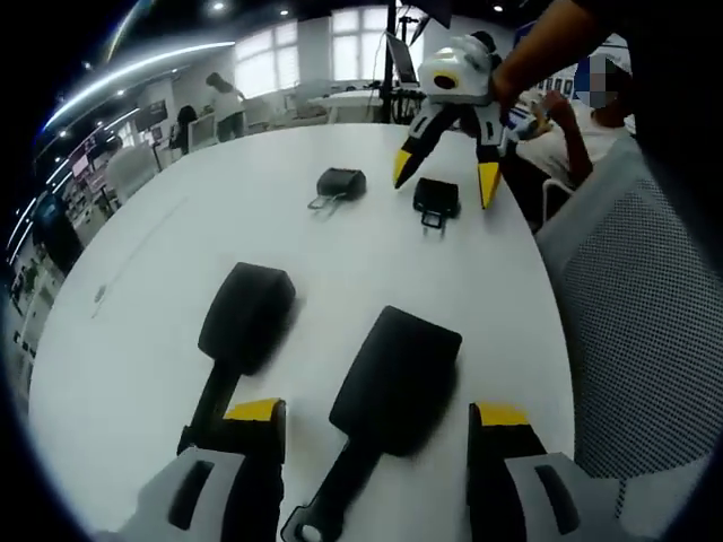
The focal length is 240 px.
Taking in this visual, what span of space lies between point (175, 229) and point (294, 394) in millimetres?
324

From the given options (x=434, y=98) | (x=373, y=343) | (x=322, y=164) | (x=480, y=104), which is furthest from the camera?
(x=322, y=164)

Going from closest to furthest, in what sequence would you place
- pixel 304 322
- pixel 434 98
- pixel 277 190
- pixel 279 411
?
pixel 279 411 → pixel 304 322 → pixel 434 98 → pixel 277 190

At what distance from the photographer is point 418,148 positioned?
0.245 metres

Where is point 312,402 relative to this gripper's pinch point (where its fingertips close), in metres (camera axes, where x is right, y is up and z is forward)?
(-0.040, -0.011, 0.016)

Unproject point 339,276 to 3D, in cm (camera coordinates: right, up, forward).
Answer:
(-2.8, 1.1, 19.6)

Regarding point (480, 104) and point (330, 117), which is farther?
point (330, 117)

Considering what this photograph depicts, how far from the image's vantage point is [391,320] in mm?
134

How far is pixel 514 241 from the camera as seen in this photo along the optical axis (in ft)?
0.740

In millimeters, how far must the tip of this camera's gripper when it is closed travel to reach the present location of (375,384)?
12

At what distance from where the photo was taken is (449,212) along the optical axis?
0.243m

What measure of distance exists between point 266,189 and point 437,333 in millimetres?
319

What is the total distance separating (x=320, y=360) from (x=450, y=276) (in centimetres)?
12.3

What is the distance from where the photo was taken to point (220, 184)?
0.350 m

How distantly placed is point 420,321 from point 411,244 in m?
0.105

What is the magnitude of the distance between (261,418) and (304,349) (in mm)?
72

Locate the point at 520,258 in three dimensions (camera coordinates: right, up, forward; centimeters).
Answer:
(14.9, 3.2, 20.9)

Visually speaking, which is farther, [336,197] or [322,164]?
[322,164]

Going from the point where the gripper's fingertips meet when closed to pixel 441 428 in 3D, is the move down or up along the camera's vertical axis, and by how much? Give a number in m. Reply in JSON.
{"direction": "down", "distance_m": 0.023}

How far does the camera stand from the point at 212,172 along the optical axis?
41.0 cm

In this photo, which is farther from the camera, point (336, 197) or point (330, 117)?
point (330, 117)

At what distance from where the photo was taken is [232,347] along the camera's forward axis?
0.420 ft

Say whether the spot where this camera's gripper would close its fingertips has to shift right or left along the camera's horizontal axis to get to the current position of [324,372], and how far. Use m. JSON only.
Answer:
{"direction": "left", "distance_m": 0.034}

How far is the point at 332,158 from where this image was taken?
0.373 metres

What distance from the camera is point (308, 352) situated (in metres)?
0.153

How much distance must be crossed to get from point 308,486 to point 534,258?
27.5 centimetres

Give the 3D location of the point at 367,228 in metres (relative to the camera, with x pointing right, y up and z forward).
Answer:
(-0.005, 0.061, 0.235)
